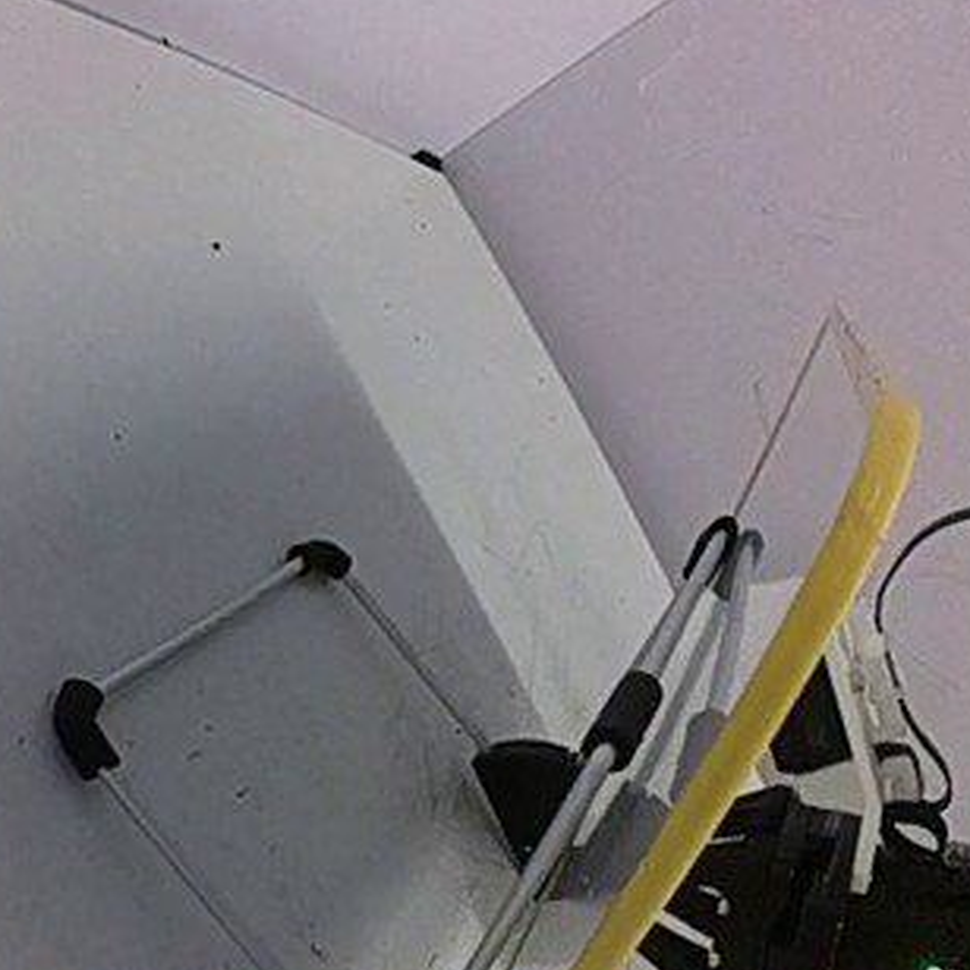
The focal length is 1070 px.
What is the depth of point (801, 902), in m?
0.314
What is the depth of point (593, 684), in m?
0.527
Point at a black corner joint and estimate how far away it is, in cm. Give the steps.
Position in the image: (77, 710)
Edges: (69, 682), (96, 776)
Size in pixels = sqrt((96 - 69)**2 + (776 - 682)**2) = 98 px
Actual size ~ 2.5 cm
Depth = focal length * actual size / size in pixels = 1070 * 2.5 / 98 = 27.3 cm
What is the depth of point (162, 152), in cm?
43.9
